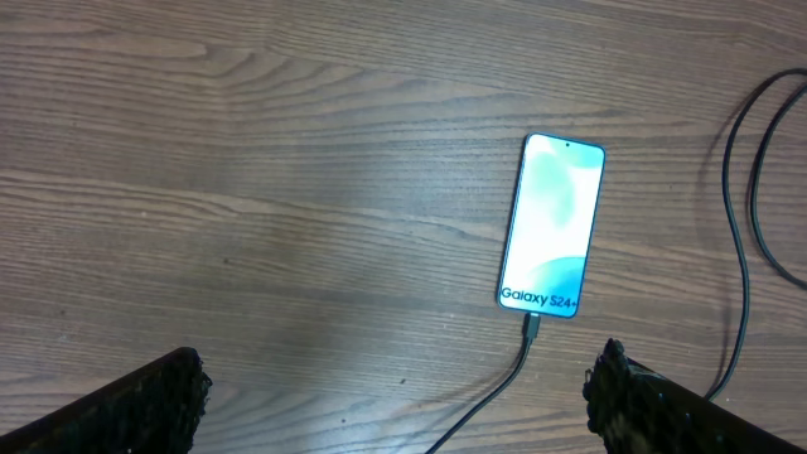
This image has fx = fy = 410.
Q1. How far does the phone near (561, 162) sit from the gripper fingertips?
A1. 0.317 meters

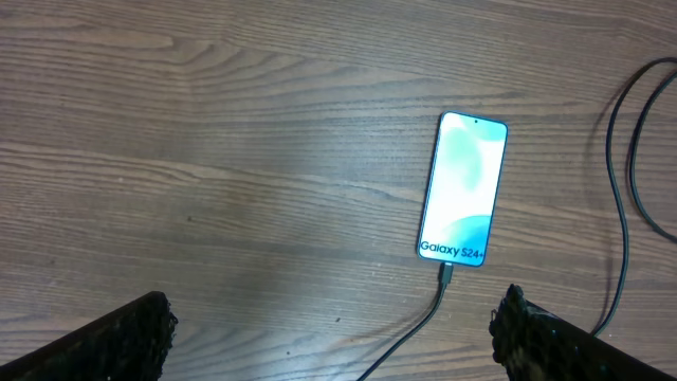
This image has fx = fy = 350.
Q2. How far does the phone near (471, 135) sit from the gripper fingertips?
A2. 0.317 meters

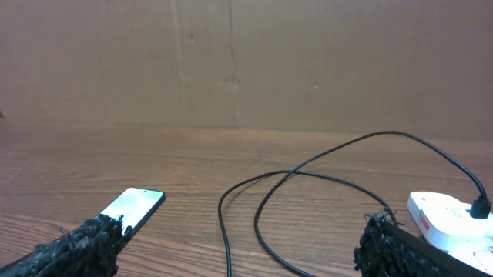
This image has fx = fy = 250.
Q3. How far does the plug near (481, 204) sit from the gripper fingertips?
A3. 0.294 meters

